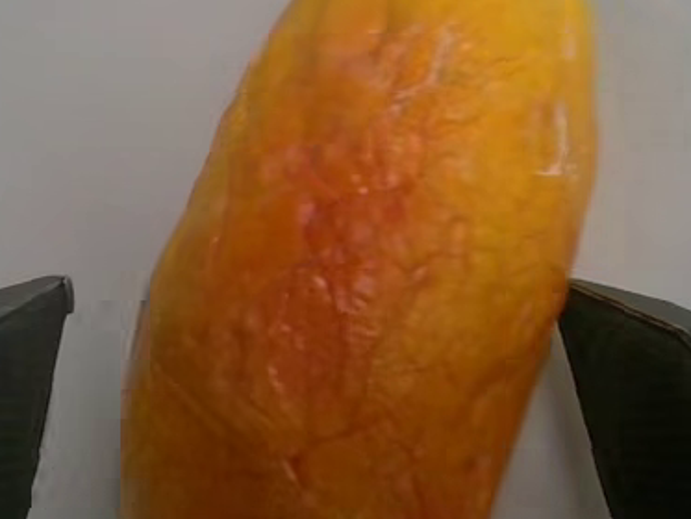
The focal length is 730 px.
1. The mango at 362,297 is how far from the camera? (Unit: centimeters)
It's roughly 7.0 centimeters from the lens.
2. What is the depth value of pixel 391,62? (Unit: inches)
Roughly 3.0 inches.
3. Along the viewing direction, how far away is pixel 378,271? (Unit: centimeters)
Roughly 7.1 centimeters.
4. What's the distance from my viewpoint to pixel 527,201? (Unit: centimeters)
7.7 centimeters.
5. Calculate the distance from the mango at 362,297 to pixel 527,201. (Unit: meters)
It comes to 0.021 meters.
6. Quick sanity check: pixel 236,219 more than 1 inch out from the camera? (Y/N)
Y
